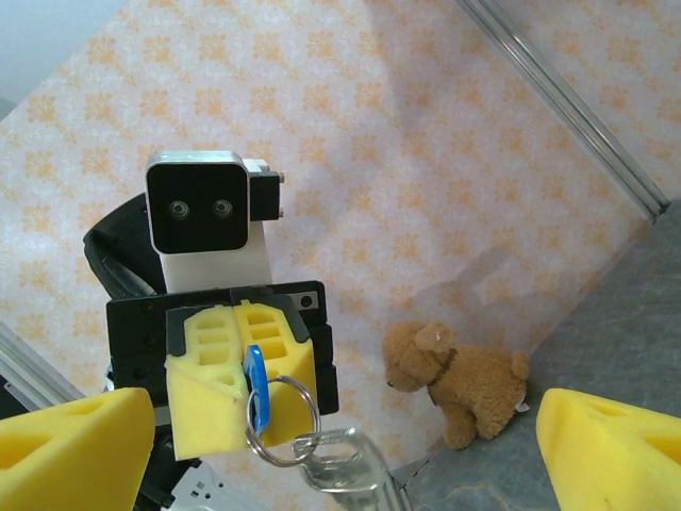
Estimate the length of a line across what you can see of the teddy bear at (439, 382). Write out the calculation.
True size ≈ 21.0 cm
Opposite edges: (384, 363), (516, 410)
Apparent size = sqrt((516 - 384)^2 + (410 - 363)^2) = 140 px
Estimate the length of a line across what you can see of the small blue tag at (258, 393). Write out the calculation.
True size ≈ 2.4 cm
Opposite edges: (250, 345), (265, 429)
Apparent size = sqrt((265 - 250)^2 + (429 - 345)^2) = 85 px
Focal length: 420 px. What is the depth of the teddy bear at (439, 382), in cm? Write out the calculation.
Depth = focal length * true size / apparent size = 420 * 21.0 / 140 = 63.0 cm
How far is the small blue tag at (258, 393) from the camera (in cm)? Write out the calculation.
Depth = focal length * true size / apparent size = 420 * 2.4 / 85 = 11.9 cm
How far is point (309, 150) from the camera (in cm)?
74.7
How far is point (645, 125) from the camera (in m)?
0.695
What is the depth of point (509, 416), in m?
0.620
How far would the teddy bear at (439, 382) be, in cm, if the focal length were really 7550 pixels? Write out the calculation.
Depth = focal length * true size / apparent size = 7550 * 21.0 / 140 = 1132.5 cm
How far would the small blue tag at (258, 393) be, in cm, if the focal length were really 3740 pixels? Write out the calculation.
Depth = focal length * true size / apparent size = 3740 * 2.4 / 85 = 105.6 cm
